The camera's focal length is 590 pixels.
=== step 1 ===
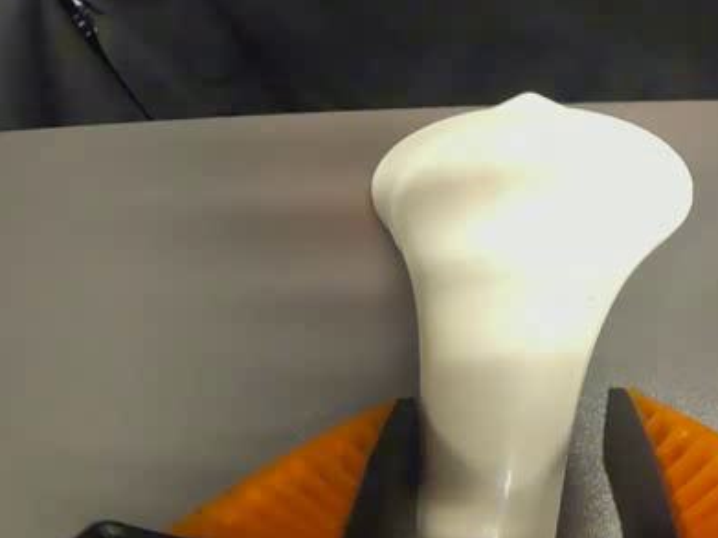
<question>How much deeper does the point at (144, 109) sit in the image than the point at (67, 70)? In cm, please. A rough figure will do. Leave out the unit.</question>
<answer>11</answer>
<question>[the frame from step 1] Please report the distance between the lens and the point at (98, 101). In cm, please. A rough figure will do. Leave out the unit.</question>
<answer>67</answer>
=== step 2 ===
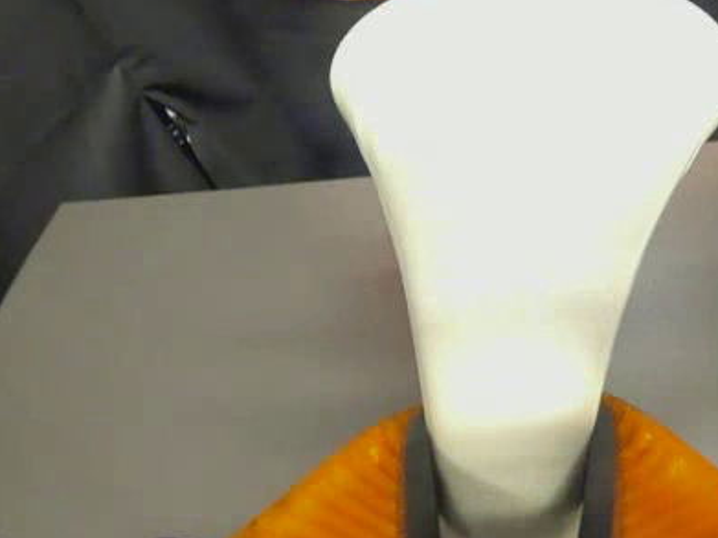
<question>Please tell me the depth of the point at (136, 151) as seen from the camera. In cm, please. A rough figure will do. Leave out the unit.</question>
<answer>73</answer>
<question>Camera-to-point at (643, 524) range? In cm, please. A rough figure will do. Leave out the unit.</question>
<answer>9</answer>
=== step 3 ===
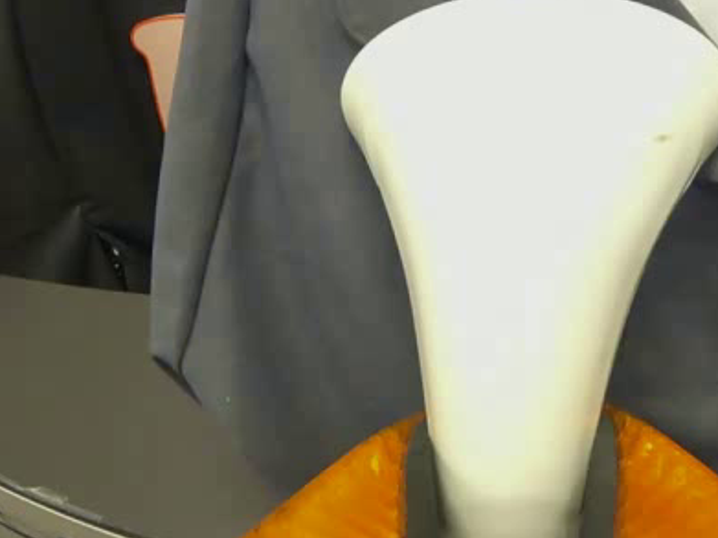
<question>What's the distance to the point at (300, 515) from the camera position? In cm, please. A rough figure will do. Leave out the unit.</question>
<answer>10</answer>
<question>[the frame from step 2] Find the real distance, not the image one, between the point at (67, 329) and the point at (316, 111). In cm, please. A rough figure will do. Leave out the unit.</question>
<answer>58</answer>
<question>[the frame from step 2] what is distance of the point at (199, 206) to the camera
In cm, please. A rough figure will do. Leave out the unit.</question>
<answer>39</answer>
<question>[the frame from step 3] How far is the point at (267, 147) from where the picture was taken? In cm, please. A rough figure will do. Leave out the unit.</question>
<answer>22</answer>
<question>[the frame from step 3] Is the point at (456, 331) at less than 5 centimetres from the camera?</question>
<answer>no</answer>
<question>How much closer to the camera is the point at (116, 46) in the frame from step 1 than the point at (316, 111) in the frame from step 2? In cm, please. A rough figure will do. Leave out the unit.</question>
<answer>18</answer>
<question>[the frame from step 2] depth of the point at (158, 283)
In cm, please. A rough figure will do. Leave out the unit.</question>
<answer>35</answer>
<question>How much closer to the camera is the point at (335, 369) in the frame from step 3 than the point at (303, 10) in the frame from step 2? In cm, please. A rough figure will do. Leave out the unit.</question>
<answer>45</answer>
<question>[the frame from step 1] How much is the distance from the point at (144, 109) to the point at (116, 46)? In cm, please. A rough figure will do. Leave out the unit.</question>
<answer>10</answer>
